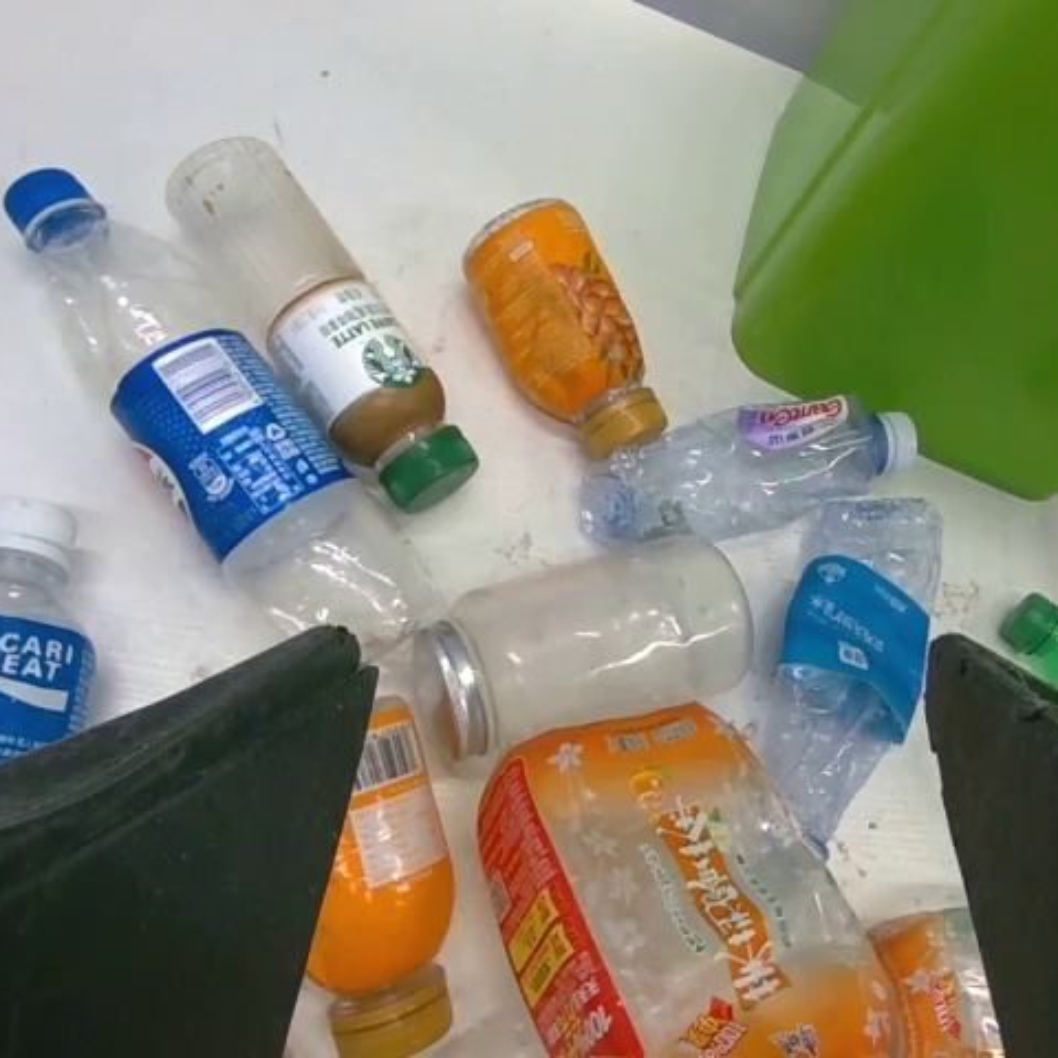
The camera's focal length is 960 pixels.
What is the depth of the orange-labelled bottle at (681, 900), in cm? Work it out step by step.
Physical size ≈ 11.6 cm
Endpoints: (499, 934), (828, 873)
Apparent size = √((828 - 499)² + (934 - 873)²) = 335 px
Depth = focal length · physical size / apparent size = 960 · 11.6 / 335 = 33.2 cm
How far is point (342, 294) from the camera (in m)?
0.39
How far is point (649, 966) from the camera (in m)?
0.29
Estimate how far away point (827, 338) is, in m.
0.48
